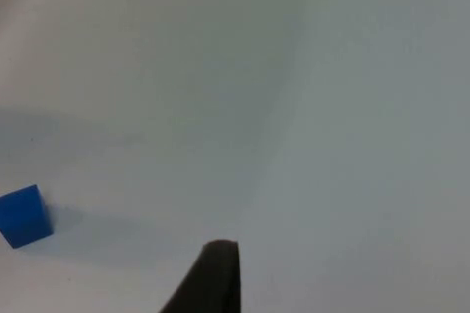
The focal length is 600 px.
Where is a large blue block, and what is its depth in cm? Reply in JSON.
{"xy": [21, 210], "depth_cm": 41.8}
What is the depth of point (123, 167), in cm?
47.2
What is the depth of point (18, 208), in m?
0.42
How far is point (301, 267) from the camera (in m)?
0.41
